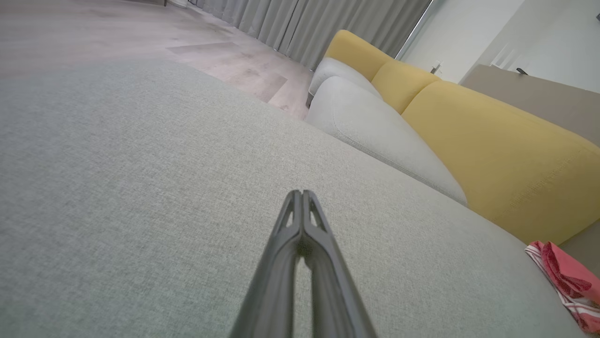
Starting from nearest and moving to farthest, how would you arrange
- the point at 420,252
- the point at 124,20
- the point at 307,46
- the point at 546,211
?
the point at 420,252
the point at 546,211
the point at 124,20
the point at 307,46

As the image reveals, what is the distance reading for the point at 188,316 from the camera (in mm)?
129

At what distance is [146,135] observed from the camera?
21.3 cm

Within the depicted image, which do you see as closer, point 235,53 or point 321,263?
point 321,263

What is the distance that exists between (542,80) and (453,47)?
3.581 feet

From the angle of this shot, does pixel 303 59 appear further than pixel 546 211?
Yes

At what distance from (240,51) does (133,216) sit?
251.1cm

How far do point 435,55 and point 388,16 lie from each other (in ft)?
4.244

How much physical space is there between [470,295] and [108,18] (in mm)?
2140

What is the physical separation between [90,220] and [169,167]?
7.0 centimetres

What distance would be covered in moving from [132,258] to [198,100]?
0.238 m

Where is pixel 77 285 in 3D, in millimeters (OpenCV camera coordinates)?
(-119, 57, 115)

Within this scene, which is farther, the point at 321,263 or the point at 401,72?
the point at 401,72

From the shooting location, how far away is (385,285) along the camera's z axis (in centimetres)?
20.8

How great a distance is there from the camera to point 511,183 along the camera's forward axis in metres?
0.691

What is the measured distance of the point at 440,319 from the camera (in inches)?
8.21

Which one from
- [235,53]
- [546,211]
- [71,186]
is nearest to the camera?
[71,186]

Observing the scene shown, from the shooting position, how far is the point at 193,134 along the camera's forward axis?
9.64 inches

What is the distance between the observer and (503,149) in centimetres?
76.4

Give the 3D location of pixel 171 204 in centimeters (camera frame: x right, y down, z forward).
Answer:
(-9.7, 1.9, 17.2)

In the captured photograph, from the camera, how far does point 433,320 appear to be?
20.4 cm

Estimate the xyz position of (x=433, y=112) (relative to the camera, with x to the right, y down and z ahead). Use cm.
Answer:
(75.0, -37.5, 126.9)

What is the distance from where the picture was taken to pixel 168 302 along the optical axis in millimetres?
130
